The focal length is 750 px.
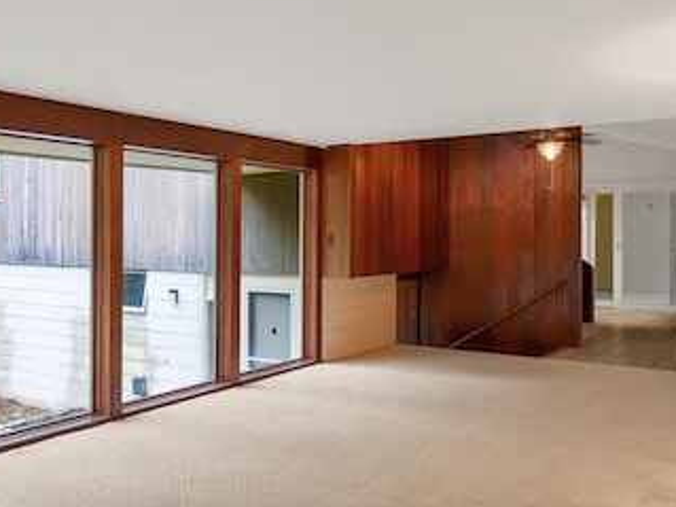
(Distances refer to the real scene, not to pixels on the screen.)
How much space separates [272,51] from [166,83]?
1.01m

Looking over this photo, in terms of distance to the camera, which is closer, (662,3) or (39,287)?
(662,3)

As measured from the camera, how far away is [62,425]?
5.11m

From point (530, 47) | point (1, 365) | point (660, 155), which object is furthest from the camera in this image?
point (660, 155)

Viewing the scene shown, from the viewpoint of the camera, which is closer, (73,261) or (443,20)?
(443,20)

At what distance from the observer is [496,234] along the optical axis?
950 cm

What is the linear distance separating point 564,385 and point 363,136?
114 inches

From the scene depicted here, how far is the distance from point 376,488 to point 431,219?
569cm

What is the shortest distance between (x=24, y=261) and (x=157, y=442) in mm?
1704

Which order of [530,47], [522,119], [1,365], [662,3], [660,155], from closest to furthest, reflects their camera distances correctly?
[662,3]
[530,47]
[1,365]
[522,119]
[660,155]

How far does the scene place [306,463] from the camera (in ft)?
15.0

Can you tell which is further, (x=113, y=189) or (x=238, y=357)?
(x=238, y=357)

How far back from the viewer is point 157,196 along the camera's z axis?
652cm

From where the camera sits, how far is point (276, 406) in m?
6.01

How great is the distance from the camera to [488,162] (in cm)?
950

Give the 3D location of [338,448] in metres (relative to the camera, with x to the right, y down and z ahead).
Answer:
(-0.01, 1.25, 4.88)

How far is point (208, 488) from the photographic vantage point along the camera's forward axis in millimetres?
4065

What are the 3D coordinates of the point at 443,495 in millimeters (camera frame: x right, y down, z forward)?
(551, 1274, 4083)

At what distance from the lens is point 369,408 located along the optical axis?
19.6 feet

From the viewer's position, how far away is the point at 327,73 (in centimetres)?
424

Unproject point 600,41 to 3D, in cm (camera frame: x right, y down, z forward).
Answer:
(124, -101, 362)

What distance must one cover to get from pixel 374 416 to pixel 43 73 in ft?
11.1

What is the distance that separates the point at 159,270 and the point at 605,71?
13.4ft
